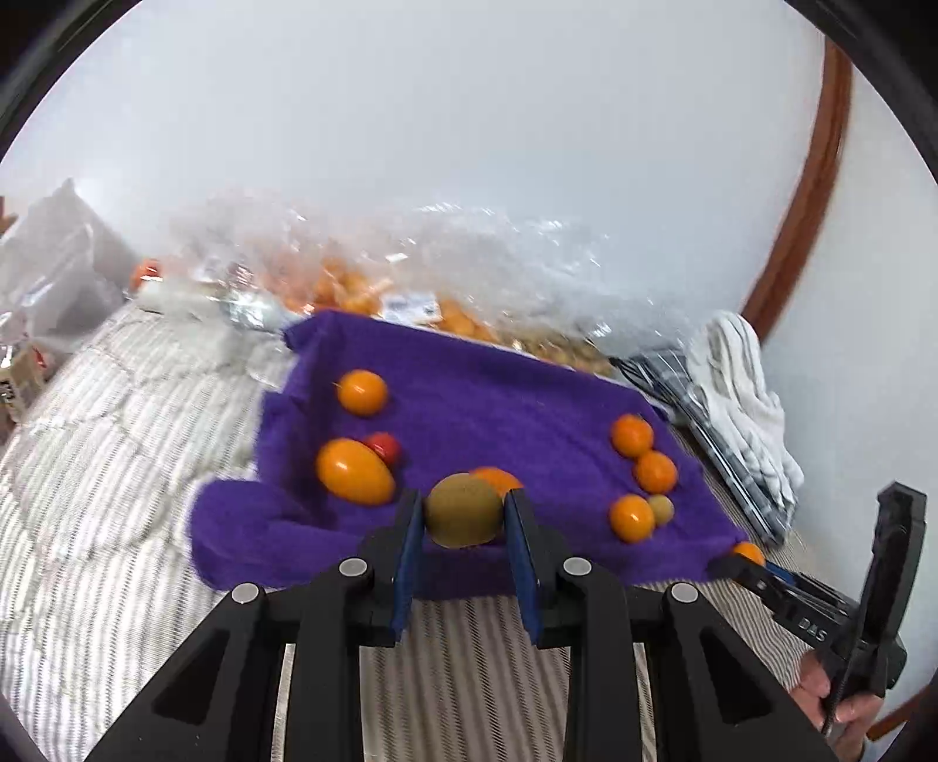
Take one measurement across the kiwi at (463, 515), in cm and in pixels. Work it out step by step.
Real size ≈ 2.5 cm
Opposite edges: (463, 473), (463, 547)
Size in pixels = 547 - 473 = 74 px
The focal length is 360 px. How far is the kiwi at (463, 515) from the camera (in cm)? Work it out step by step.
Distance from the camera = focal length × real size / size in pixels = 360 × 2.5 / 74 = 12.2 cm
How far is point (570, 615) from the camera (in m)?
0.07
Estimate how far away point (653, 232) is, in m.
0.44
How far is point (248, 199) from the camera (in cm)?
26.6
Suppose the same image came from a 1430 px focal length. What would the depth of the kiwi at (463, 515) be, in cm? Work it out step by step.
Distance from the camera = focal length × real size / size in pixels = 1430 × 2.5 / 74 = 48.3 cm
